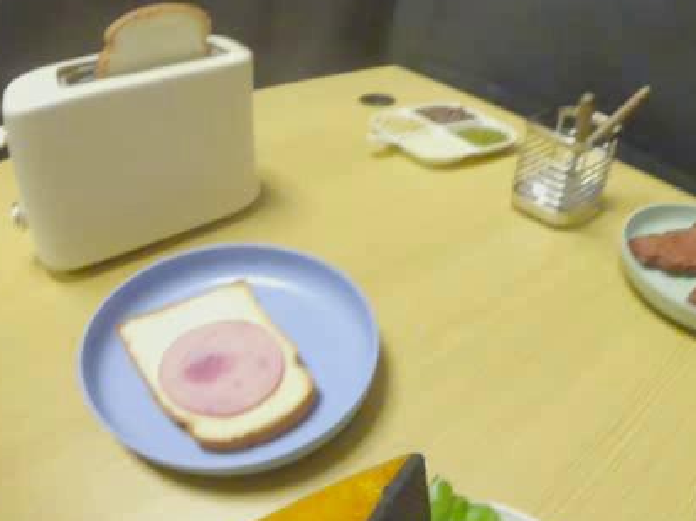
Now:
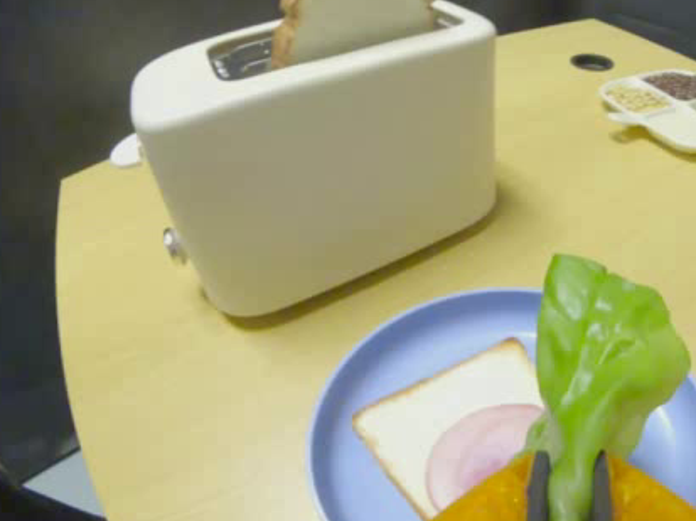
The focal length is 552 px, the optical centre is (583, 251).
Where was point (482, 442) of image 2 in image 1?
[205, 344]
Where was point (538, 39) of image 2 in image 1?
[338, 82]
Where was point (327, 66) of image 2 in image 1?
[130, 79]
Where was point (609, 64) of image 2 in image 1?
[391, 101]
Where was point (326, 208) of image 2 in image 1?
[124, 183]
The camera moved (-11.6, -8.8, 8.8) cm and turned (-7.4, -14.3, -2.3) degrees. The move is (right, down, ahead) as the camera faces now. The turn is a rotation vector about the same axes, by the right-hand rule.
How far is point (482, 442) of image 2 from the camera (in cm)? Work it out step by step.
Match in image 1: (205, 344)
Lens distortion: too large to triangulate
Depth ≈ 24.8 cm
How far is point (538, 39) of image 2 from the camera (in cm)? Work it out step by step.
Match in image 1: (338, 82)
Lens distortion: too large to triangulate
Depth ≈ 71.6 cm
